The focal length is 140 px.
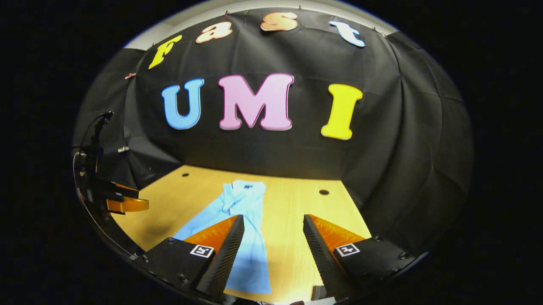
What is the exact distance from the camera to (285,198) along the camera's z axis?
0.572 m

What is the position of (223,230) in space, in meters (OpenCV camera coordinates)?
(-0.045, 0.078, 0.102)

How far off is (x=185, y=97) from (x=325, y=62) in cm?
73.4

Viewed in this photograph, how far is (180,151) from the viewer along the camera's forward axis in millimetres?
723

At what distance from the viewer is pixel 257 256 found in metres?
0.265

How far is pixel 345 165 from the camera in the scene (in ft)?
2.204

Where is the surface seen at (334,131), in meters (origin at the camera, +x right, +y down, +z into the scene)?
(0.300, -0.136, 0.597)

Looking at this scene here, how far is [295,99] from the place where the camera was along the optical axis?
0.552 metres

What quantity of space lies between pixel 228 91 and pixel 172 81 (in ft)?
1.357

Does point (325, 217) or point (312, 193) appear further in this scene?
point (312, 193)

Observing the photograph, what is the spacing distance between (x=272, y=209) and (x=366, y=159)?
589 mm

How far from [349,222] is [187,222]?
58.2cm

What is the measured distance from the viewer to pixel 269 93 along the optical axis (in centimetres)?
54.5

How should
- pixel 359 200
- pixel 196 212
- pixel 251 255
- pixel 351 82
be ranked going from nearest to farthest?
pixel 251 255 → pixel 196 212 → pixel 351 82 → pixel 359 200

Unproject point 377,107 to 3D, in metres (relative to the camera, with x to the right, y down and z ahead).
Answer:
(0.547, -0.288, 0.501)

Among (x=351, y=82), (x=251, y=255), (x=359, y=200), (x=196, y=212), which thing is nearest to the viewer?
(x=251, y=255)

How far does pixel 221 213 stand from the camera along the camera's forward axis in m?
0.428

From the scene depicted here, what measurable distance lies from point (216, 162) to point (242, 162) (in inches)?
6.14

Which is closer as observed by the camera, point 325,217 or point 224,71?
point 325,217

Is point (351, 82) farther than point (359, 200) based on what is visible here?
No

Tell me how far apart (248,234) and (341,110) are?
2.234 feet

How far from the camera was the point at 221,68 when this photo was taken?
496 mm

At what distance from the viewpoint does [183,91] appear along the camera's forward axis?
542 mm
